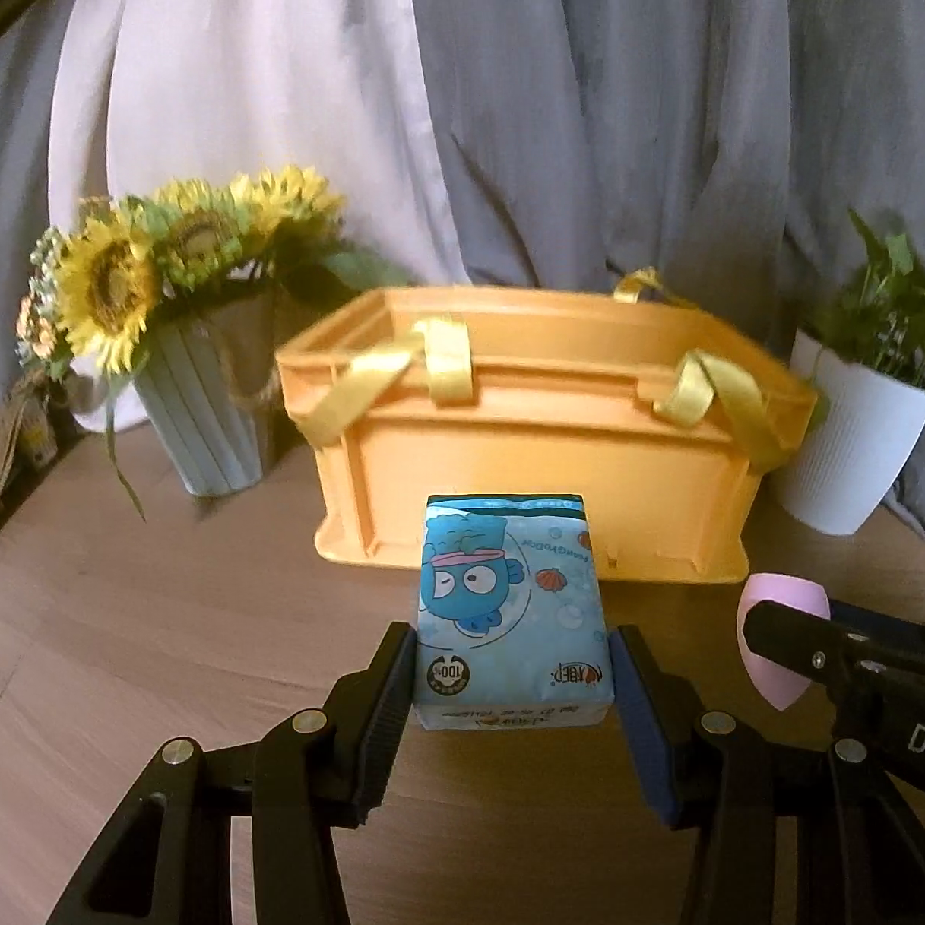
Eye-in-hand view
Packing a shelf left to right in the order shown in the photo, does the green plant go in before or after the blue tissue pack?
after
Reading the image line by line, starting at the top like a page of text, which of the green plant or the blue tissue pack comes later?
the blue tissue pack
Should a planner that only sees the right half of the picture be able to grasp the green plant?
yes
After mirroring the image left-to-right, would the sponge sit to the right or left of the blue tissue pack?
left
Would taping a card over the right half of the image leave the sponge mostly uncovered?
no
